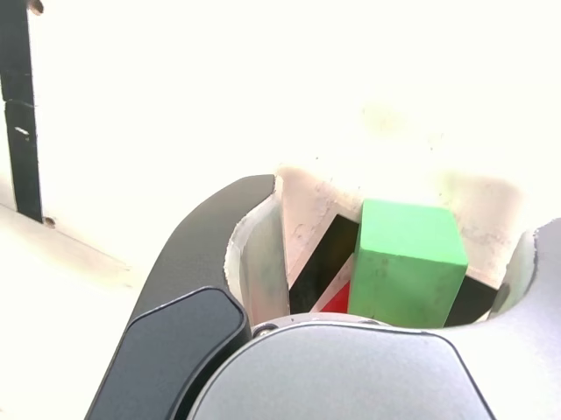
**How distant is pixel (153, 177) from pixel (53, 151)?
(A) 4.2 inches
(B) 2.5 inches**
B

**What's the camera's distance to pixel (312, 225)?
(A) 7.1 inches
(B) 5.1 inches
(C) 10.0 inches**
A

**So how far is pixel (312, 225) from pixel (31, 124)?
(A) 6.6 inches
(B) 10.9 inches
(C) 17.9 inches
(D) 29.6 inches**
A

